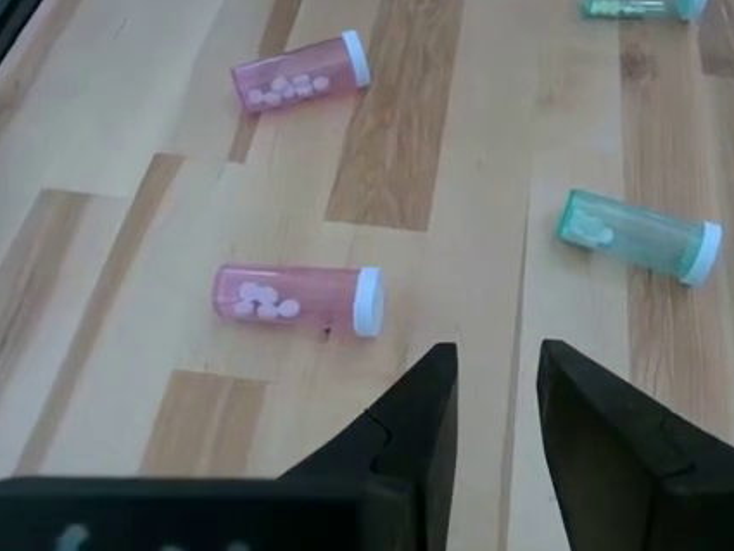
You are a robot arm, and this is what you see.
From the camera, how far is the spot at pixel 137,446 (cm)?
Maybe 21.5 cm.
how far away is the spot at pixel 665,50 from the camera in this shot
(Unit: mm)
The depth is 277 mm.
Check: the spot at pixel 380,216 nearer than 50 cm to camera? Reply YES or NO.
YES
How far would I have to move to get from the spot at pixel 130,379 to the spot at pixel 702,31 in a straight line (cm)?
Best guess: 32.7 cm.
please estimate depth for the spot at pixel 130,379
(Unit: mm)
Close to 227 mm.
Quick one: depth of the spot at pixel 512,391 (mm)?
It's about 208 mm away.
